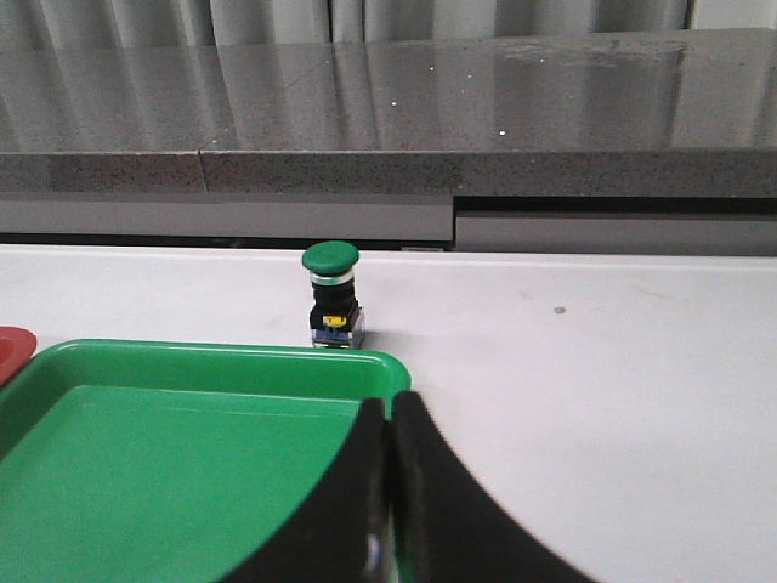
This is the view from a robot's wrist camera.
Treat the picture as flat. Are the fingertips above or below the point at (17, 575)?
above
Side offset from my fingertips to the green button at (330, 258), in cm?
left by 4.0 cm
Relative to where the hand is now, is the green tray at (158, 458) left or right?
left
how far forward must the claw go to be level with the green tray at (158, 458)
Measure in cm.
18.9 cm
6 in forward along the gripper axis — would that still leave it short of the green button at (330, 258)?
yep
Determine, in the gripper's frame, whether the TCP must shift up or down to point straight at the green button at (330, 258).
down
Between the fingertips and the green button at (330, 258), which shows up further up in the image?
the green button at (330, 258)
